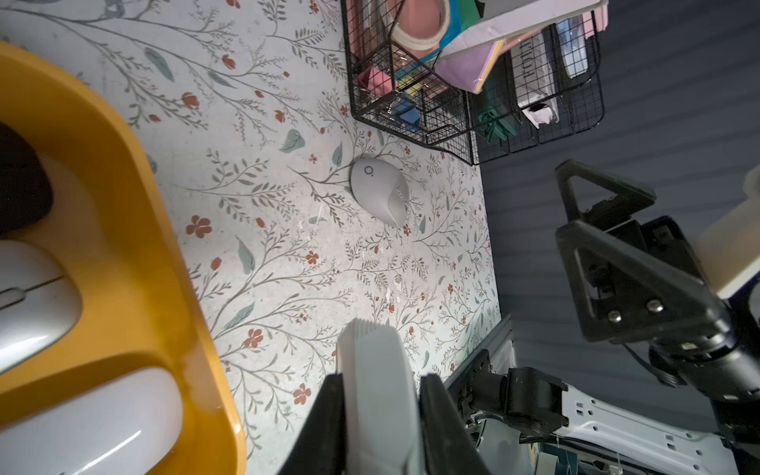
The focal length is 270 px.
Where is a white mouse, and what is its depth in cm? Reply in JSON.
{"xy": [378, 183], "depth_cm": 32.7}
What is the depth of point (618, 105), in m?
0.579
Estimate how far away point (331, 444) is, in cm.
5.8
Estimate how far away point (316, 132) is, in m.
0.299
